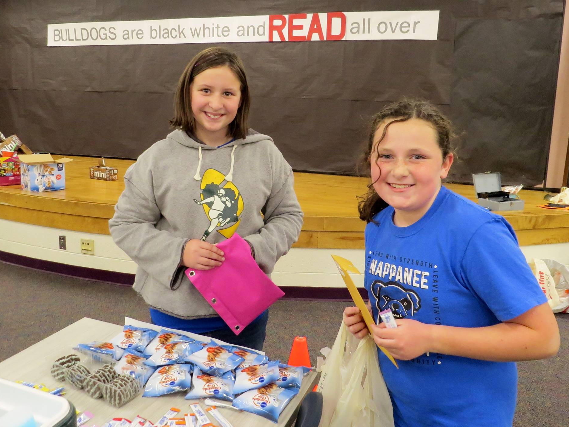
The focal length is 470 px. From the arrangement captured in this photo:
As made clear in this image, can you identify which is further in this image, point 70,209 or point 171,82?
point 171,82

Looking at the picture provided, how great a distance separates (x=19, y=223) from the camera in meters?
3.30

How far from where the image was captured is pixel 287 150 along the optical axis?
4613 millimetres

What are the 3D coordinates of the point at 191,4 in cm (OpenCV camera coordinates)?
(-91, -204, 456)

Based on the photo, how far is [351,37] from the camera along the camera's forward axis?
423cm

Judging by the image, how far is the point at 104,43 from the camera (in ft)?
16.2

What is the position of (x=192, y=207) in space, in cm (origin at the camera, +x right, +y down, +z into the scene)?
(-25, -2, 129)

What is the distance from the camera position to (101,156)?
17.2ft

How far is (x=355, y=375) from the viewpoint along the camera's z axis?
1027 millimetres

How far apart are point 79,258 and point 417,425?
108 inches

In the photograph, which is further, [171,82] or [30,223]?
[171,82]

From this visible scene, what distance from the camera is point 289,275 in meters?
2.99

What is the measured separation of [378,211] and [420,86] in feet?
10.9

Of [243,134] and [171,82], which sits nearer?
[243,134]

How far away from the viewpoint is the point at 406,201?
98cm

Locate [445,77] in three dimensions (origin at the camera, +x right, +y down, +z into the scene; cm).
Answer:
(141, -119, 409)

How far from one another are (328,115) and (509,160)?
1656 mm

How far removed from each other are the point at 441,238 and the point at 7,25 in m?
5.94

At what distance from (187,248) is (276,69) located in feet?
11.7

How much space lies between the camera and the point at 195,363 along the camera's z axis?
1023 millimetres

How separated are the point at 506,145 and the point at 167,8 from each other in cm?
346

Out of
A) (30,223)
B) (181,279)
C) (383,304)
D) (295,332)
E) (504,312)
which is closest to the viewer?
(504,312)

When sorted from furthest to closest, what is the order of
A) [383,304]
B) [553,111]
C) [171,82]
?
[171,82] > [553,111] > [383,304]
